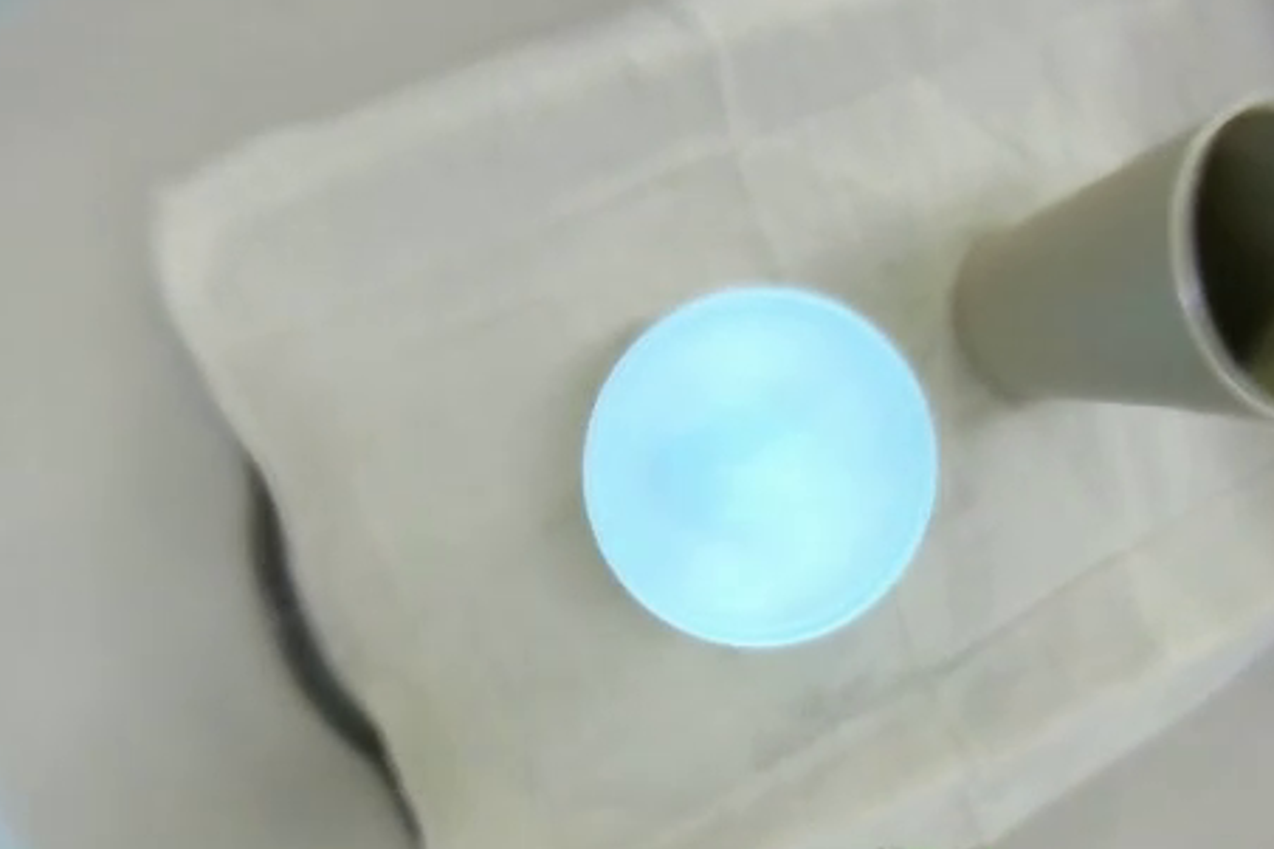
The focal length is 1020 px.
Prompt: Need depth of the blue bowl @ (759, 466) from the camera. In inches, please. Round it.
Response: 13 inches

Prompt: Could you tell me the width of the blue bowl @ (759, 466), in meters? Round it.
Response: 0.12 meters

